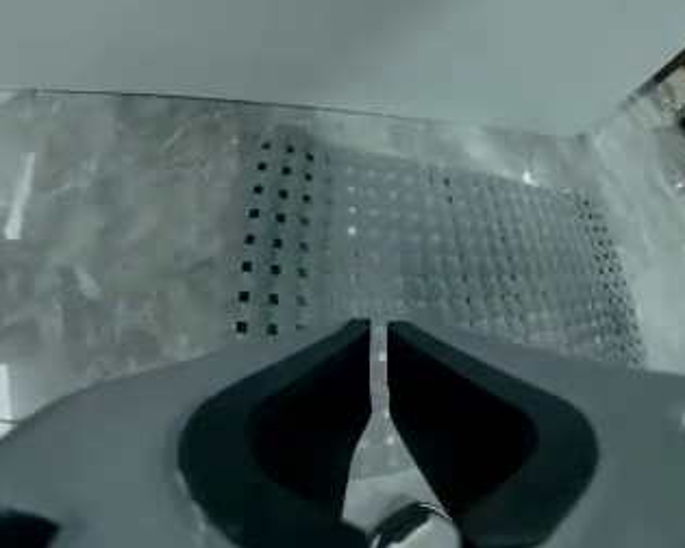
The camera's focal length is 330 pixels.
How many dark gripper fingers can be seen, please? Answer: Two.
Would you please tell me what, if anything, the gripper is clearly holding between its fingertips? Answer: Nothing that can be seen.
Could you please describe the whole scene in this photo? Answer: The view looks down past two dark gripper fingers at a greyish, mottled surface with shiny patches. A grey, mat-like sheet with a grid of small square holes or marks lies on it, and a plain pale surface runs along the top of the photo.
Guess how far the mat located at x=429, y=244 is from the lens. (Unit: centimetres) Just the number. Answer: 41.2
